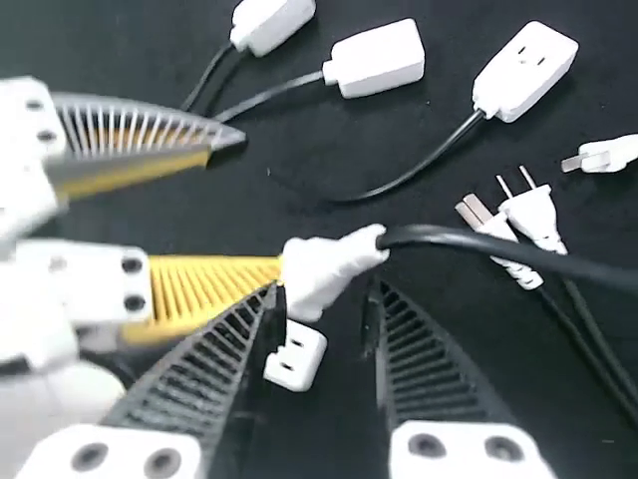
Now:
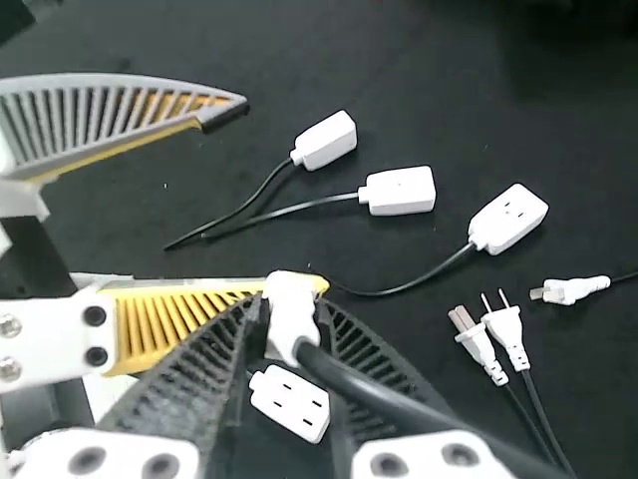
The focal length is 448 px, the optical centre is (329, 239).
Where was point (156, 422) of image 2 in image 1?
on the gripper
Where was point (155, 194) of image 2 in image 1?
hidden
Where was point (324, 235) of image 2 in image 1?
[287, 133]
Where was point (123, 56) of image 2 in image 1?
out of view
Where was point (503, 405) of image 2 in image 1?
[538, 316]
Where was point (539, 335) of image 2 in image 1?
[579, 217]
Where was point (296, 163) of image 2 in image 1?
[240, 48]
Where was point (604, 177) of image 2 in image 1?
out of view
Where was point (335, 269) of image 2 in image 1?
[305, 174]
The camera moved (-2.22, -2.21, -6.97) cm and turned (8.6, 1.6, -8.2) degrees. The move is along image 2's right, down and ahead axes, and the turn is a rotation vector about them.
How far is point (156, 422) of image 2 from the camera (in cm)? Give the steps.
In image 1: it moves with the camera, so can't triangulate
Estimated depth ≈ 8.1 cm
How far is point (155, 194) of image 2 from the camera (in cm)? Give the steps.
In image 1: hidden, so can't triangulate
Estimated depth ≈ 37.3 cm
